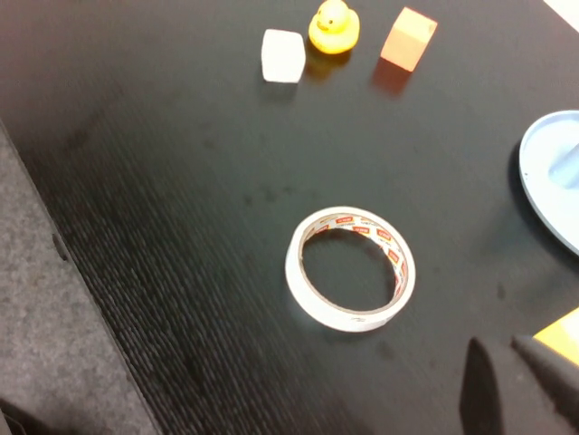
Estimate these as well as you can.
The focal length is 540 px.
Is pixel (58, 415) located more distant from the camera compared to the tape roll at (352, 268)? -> yes
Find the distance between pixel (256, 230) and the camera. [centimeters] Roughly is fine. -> 37 cm
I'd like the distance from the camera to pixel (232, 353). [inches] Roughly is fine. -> 13 in
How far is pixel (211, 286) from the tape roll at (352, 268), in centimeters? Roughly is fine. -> 9 cm
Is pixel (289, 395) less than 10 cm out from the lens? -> no
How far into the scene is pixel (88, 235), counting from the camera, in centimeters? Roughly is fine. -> 34 cm
